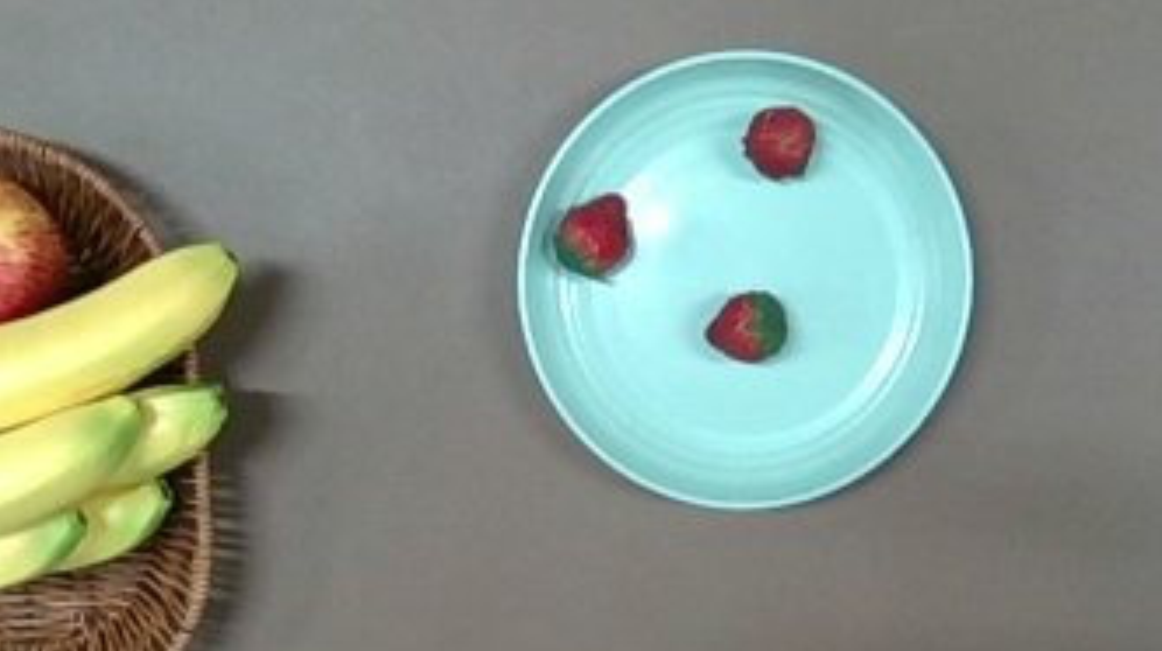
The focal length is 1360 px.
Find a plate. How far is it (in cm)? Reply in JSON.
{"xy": [862, 379], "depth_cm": 61.9}
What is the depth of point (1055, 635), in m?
0.642
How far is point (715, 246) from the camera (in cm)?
61.3
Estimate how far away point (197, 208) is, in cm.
62.0
